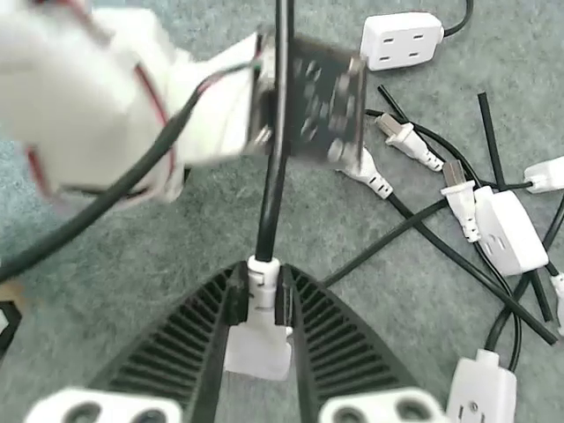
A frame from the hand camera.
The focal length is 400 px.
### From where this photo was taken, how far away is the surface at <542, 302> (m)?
The z-distance from the camera to the surface at <542, 302> is 0.25m.

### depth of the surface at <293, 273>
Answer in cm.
In camera coordinates, the surface at <293, 273> has a depth of 13cm.

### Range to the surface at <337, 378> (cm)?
The estimated depth of the surface at <337, 378> from the camera is 8cm.

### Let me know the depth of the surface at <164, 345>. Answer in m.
From where the picture was taken, the surface at <164, 345> is about 0.09m away.

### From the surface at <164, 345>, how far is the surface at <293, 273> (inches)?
The distance from the surface at <164, 345> to the surface at <293, 273> is 2in.

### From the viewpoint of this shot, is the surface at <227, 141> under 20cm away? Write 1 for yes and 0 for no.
1

